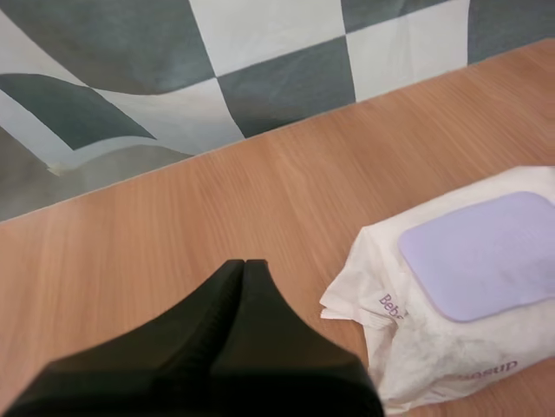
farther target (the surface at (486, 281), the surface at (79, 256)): the surface at (79, 256)
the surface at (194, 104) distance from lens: 38.6 centimeters
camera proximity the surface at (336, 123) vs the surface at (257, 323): the surface at (257, 323)
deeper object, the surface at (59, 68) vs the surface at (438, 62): the surface at (438, 62)
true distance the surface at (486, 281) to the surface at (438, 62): 33.1 centimeters
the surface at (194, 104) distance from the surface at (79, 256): 20.6 centimeters
